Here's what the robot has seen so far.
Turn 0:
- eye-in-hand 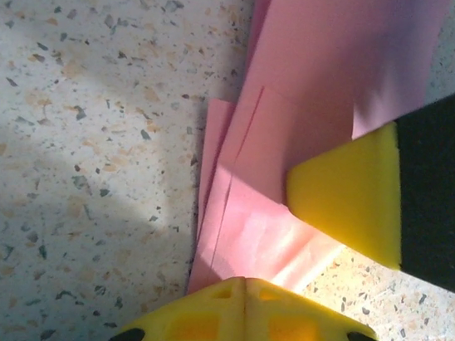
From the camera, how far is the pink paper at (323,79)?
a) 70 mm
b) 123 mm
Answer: b
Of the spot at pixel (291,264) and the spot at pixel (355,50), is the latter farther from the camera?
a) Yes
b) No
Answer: a
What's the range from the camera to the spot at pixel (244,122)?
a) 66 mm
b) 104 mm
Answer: b
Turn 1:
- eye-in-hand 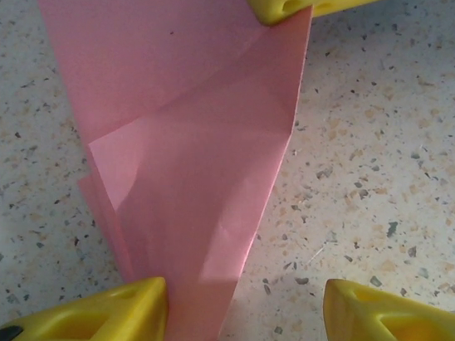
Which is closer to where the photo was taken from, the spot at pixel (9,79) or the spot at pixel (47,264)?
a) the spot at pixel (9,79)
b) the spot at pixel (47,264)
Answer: b
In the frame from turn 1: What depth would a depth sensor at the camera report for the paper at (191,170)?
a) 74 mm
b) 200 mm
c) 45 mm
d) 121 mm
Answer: d
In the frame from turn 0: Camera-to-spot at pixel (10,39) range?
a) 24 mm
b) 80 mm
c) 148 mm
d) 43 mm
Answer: b
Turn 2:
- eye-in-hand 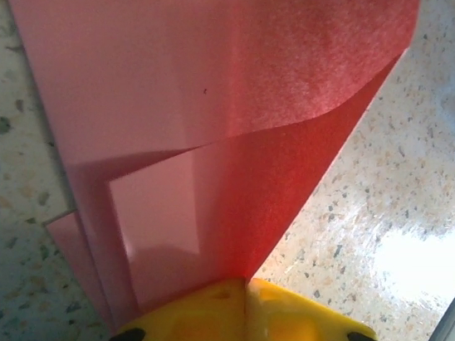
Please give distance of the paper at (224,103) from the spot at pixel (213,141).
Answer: 12 mm
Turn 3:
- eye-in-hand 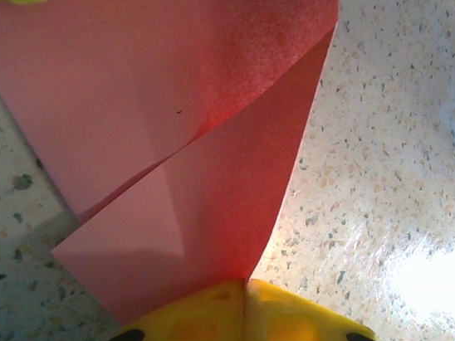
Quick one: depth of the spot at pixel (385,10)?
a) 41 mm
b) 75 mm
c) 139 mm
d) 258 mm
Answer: c
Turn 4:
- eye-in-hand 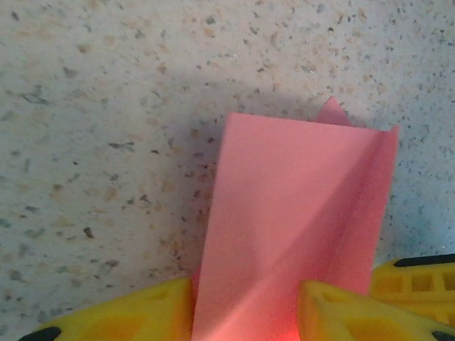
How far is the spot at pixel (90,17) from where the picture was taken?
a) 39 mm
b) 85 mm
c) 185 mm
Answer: b
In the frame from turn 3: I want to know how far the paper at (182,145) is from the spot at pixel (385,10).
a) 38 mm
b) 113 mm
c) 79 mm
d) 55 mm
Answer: b
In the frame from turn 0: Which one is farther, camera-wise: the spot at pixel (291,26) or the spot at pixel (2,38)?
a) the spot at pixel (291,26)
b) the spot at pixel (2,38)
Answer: a
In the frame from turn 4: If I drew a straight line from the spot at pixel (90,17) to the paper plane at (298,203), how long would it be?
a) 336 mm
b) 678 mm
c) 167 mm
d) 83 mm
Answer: d
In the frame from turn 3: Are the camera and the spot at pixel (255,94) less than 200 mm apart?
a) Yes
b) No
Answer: a
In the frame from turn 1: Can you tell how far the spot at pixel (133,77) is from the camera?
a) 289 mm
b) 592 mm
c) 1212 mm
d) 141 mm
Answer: d
